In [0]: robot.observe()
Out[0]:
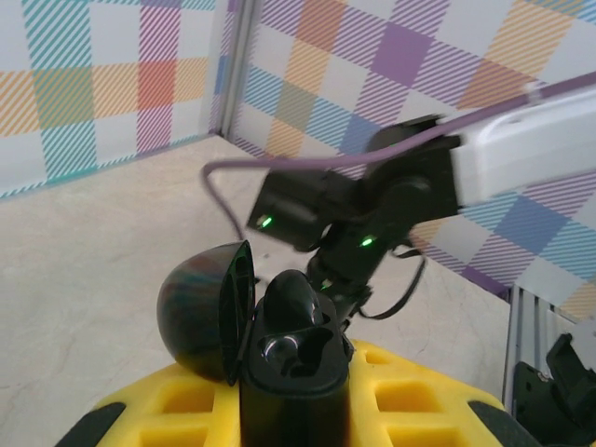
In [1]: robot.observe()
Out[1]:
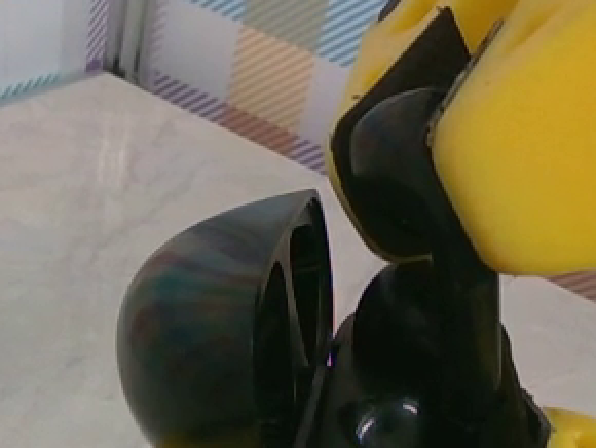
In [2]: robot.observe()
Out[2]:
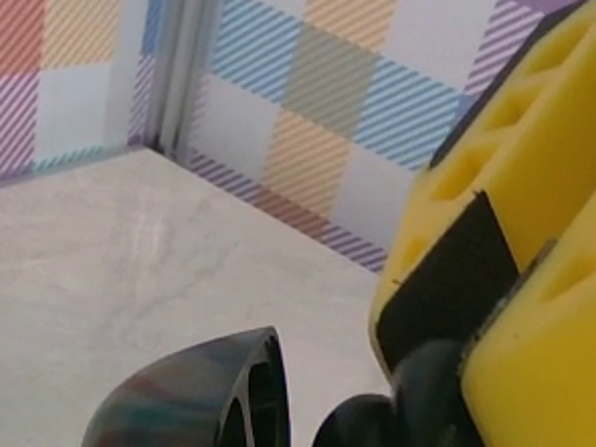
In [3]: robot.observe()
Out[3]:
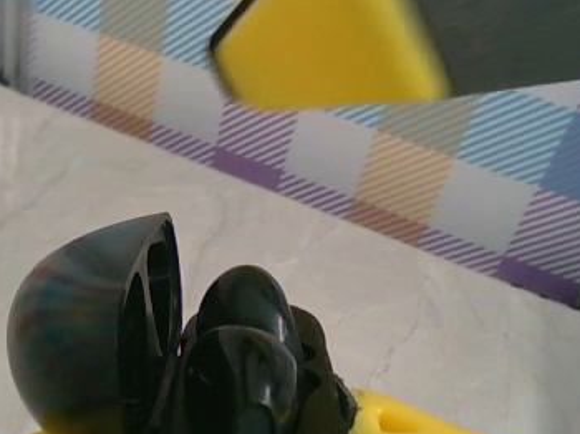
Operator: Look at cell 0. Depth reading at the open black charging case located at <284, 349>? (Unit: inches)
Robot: 3.0
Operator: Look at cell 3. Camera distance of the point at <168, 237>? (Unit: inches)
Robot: 3.8
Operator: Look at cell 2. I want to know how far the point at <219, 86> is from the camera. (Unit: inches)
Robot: 33.7
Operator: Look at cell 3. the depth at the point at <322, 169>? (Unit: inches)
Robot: 29.7
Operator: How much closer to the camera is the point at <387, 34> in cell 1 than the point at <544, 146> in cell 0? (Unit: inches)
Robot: 5.6
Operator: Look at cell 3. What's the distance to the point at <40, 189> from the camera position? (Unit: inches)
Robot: 23.8
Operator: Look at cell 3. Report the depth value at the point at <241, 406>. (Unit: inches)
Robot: 2.9
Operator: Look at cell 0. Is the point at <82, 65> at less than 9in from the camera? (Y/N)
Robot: N.
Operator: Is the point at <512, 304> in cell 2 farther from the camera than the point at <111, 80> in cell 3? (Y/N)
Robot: N.
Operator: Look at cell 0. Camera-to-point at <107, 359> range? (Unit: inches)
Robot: 15.1
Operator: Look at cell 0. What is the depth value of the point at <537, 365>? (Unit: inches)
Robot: 21.9
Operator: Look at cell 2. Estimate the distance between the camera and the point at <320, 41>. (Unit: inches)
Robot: 30.7
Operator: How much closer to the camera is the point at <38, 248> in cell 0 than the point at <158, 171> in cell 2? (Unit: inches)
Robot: 12.5
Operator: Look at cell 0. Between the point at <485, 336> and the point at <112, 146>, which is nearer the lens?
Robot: point at <485, 336>
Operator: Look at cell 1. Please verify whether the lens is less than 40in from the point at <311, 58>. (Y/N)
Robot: Y.
